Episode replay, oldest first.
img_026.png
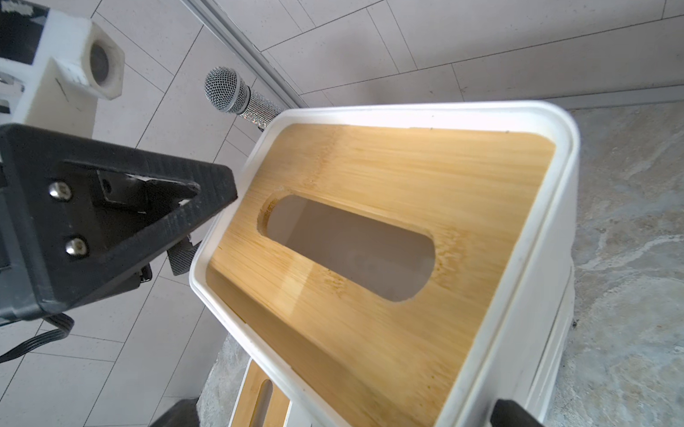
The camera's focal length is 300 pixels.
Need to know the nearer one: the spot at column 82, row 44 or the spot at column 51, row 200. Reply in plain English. It's the spot at column 51, row 200.
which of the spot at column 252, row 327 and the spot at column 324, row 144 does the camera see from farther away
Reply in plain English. My answer is the spot at column 324, row 144.
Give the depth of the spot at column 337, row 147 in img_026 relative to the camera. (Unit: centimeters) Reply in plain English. Maybe 17.1 centimeters.
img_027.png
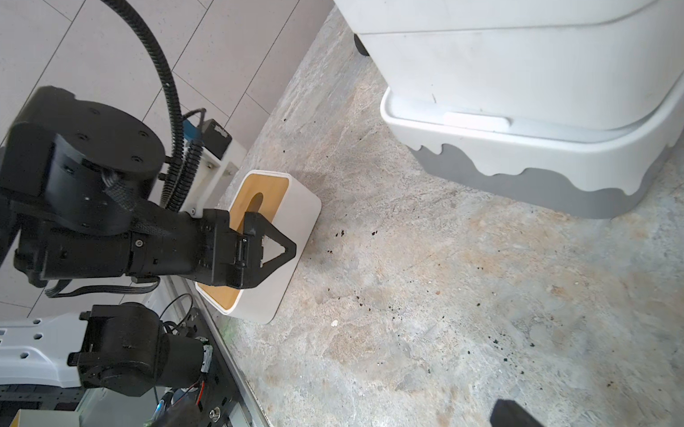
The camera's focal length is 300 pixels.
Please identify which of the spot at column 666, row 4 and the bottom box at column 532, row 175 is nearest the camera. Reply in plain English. The spot at column 666, row 4 is nearer.
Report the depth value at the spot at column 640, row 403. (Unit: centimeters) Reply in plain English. The spot at column 640, row 403 sits about 16.4 centimeters away.
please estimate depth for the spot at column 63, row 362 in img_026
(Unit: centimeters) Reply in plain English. 52.9 centimeters, roughly.
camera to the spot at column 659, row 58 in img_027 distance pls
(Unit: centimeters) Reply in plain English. 12.6 centimeters, roughly.
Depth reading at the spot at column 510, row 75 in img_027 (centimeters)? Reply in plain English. 16.1 centimeters, roughly.
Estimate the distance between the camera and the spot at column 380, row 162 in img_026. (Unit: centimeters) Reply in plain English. Depth: 14.9 centimeters.
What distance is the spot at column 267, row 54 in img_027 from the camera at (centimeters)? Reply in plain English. I'd say 68.4 centimeters.
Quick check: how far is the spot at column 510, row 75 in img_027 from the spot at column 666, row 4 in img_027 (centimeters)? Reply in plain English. ~5.6 centimeters
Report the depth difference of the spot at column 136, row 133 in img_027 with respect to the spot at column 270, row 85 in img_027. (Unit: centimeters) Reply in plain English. That's about -49.6 centimeters.
